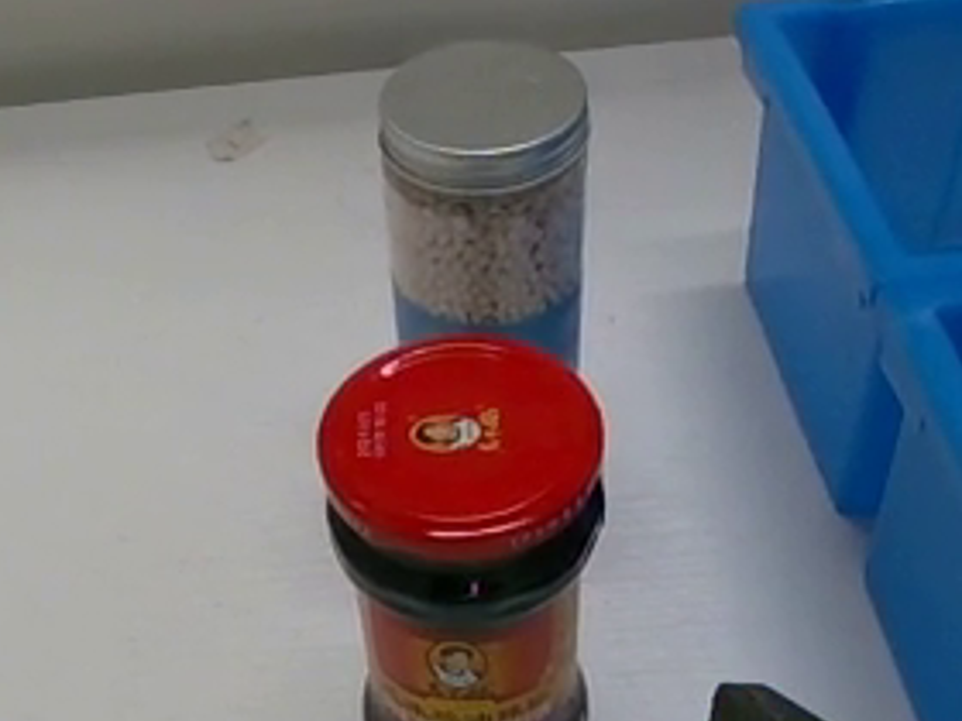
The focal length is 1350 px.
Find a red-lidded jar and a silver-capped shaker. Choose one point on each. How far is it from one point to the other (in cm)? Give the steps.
Red-lidded jar: pixel (465, 581), depth ~ 30.6 cm
Silver-capped shaker: pixel (486, 200), depth ~ 36.5 cm
Difference in the image plane ~ 10.3 cm
Depth difference = 36.5 - 30.6 = 5.9 cm
Straight-line distance = sqrt(difference in the image plane**2 + depth difference**2) = sqrt(10.3**2 + 5.9**2) = 11.9 cm
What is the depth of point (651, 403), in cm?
49.8
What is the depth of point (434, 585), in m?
0.308
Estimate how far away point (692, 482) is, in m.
0.471
